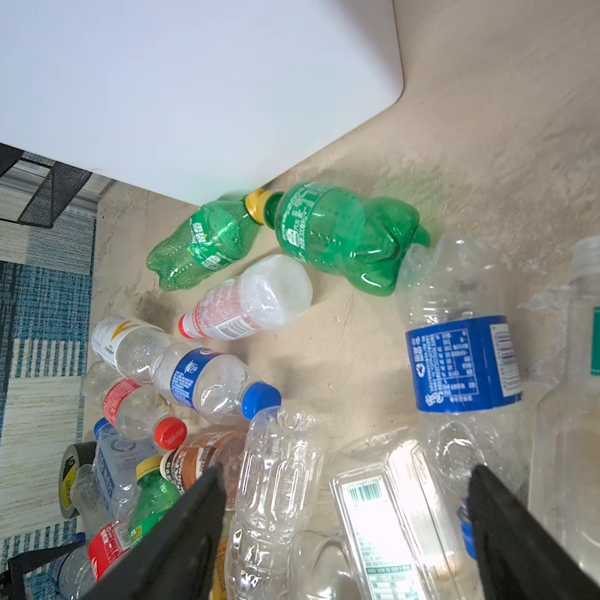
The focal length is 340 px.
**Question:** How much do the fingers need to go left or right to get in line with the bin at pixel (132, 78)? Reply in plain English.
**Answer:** The lateral offset of the bin at pixel (132, 78) from the gripper fingertips is 14 cm left.

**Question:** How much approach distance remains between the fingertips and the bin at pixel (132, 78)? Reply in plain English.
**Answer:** The approach-axis offset between the TCP and the bin at pixel (132, 78) is 20 cm.

